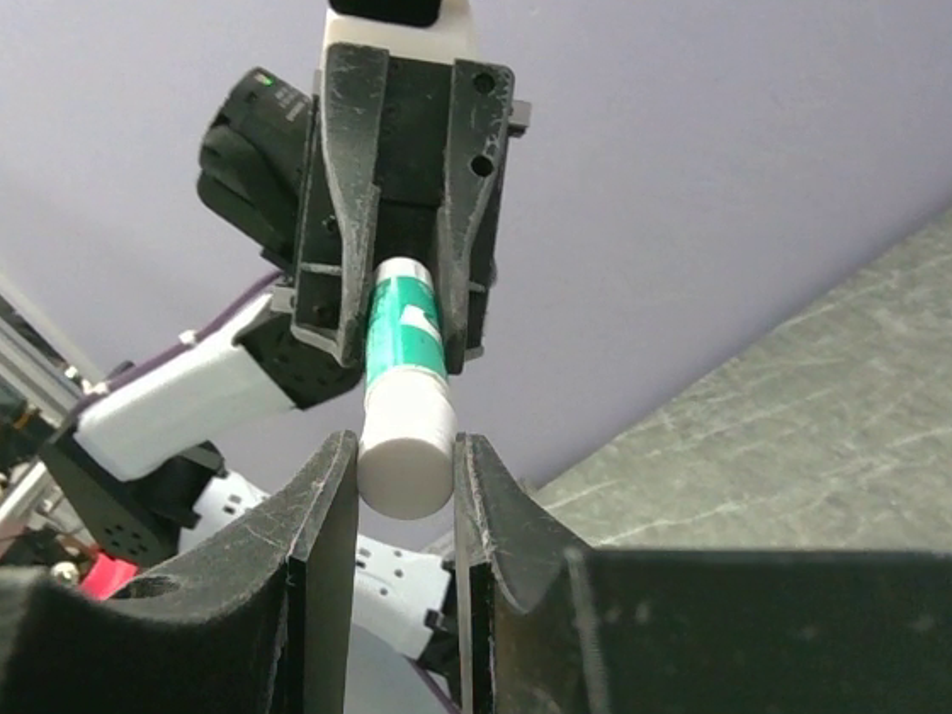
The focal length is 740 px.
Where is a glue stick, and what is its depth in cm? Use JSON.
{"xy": [410, 422], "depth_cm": 14.1}
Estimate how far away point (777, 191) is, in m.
0.762
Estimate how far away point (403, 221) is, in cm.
23.6
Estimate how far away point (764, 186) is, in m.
0.759
